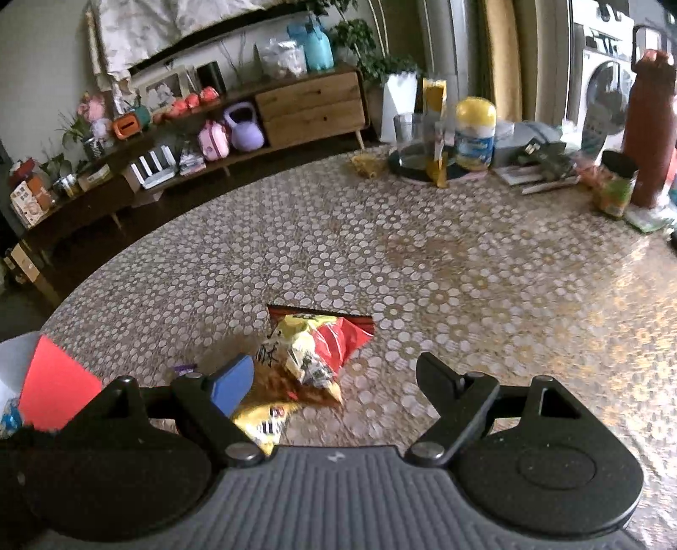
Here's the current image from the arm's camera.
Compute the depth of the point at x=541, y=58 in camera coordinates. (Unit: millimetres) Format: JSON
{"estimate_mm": 927}
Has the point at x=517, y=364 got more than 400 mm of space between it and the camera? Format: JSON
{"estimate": false}
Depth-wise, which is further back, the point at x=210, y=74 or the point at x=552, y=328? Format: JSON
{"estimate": "point at x=210, y=74"}
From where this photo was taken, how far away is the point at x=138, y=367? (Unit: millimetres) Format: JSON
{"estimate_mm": 313}
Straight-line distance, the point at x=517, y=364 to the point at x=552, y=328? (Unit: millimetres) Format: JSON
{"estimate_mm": 57}
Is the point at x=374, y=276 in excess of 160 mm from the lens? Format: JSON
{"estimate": true}
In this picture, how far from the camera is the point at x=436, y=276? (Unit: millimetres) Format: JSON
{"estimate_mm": 321}
